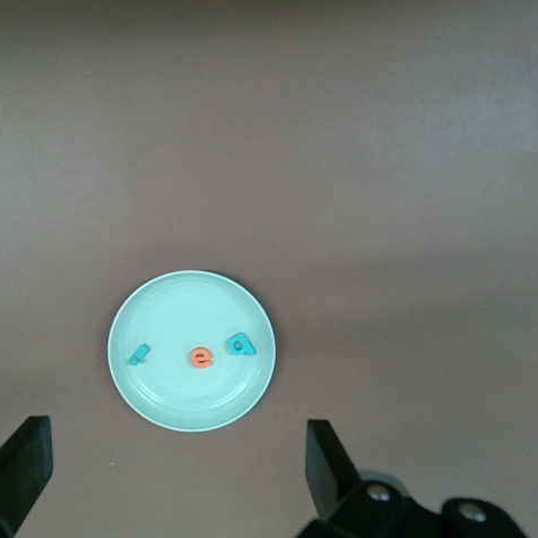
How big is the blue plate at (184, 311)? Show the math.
Actual span ≈ 19.9 cm
Opposite edges: (108, 350), (275, 350)
Apparent span = 275 − 108 = 167 px
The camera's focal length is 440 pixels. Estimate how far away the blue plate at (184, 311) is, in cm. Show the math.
Depth = focal length × actual span / apparent span = 440 × 19.9 / 167 = 52.4 cm
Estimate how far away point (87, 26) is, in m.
0.486
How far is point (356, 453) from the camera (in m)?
0.555
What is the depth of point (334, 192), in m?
0.510
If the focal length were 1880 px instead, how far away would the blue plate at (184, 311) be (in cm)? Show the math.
Depth = focal length × actual span / apparent span = 1880 × 19.9 / 167 = 224.0 cm
